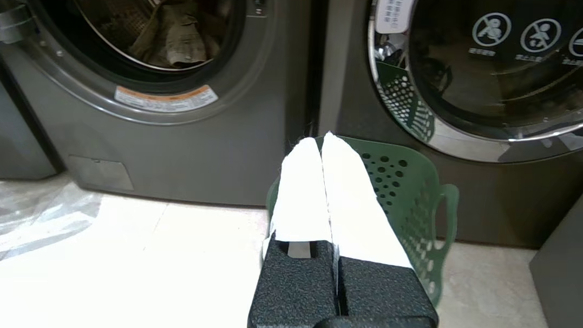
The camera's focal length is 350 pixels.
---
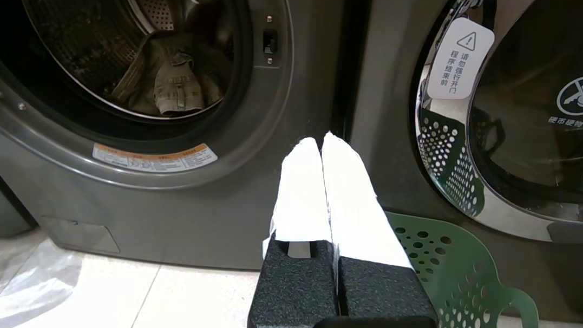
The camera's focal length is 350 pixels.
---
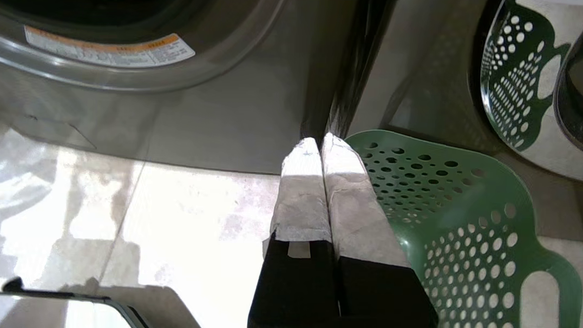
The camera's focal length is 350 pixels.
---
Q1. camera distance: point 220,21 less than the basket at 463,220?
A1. Yep

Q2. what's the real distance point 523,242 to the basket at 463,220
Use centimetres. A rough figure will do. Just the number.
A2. 13

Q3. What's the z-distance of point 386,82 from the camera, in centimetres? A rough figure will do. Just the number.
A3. 42

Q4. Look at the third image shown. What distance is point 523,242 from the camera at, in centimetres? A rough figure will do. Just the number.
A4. 44

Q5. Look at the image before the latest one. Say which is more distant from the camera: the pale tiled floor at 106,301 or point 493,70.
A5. pale tiled floor at 106,301

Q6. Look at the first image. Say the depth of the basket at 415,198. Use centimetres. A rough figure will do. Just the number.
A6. 75

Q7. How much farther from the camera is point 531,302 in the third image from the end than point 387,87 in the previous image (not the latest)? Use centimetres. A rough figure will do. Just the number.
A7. 34

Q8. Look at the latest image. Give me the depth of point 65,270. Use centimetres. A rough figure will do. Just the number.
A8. 68

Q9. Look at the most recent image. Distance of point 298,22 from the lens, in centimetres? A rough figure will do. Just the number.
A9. 37

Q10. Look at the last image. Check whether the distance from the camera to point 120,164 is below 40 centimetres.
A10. Nope

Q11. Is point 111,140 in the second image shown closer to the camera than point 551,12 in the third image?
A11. Nope

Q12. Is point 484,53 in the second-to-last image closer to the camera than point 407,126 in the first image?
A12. Yep

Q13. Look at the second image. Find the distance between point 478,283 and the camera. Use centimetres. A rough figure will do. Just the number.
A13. 56

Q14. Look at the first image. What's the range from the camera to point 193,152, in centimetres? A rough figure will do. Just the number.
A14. 86

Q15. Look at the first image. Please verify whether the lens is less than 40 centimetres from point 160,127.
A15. Nope

